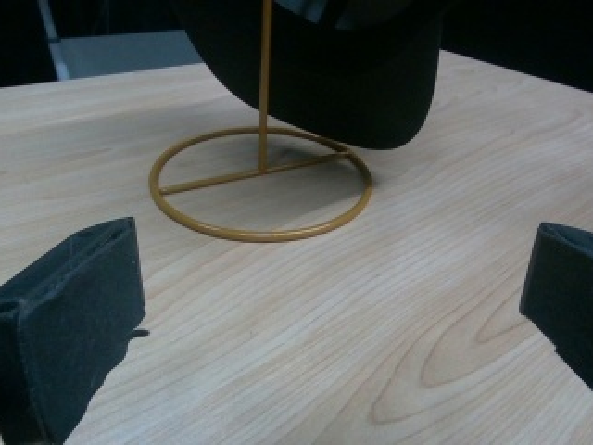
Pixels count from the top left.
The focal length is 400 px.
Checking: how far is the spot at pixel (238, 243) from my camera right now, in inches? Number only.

9.3

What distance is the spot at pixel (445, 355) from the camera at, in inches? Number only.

7.0

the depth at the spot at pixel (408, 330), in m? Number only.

0.189

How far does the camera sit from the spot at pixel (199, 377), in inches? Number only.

6.5

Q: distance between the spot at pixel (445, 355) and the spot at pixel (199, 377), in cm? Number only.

10.7

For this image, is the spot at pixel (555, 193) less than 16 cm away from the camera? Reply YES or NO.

NO

